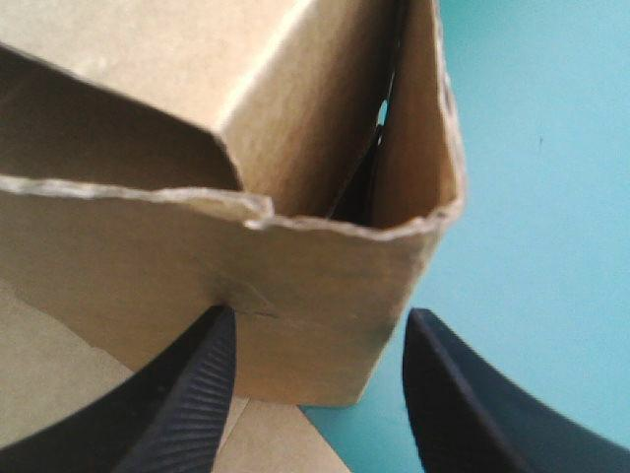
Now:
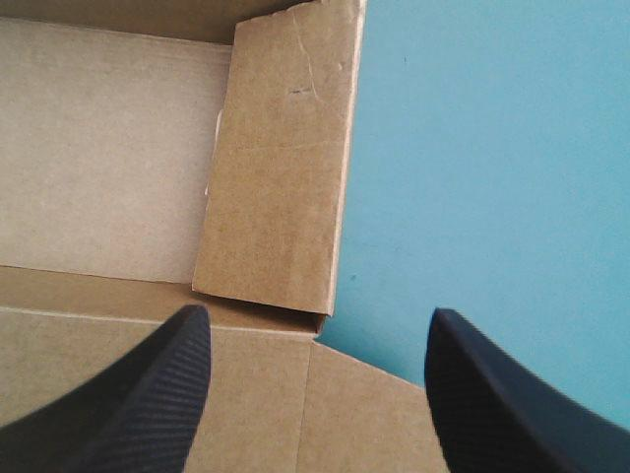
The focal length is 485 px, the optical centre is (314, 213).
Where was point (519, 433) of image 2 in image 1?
on the gripper
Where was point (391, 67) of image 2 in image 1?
[520, 133]
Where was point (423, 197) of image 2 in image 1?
[535, 304]
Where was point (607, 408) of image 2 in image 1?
out of view
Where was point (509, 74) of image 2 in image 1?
out of view
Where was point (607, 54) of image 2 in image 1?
out of view
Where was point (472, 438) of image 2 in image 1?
on the gripper
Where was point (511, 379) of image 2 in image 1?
on the gripper
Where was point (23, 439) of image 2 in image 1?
on the gripper
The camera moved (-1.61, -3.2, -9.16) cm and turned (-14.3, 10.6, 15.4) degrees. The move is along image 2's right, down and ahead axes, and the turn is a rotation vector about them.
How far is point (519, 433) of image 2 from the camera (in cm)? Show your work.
Same point in image 1: it moves with the camera, so can't triangulate
Depth ~ 7.3 cm
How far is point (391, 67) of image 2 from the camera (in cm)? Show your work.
Same point in image 1: (520, 133)
Lens distortion: small
Without the rotation = (520, 133) rotated by (14.3, -10.6, -15.4) degrees = (389, -33)
Shift in y = -33 - 67 = -100 px
Pixels from centre = -33 - 213 = -246 px
Depth = (focal length * move down - pixels from centre * move ahead) / shift = (485 * (-3.2) - (-246) * (-9.16)) / (-100) = (-1552 - 2253.36) / (-100) = -3805.36 / (-100) = 38.1 cm
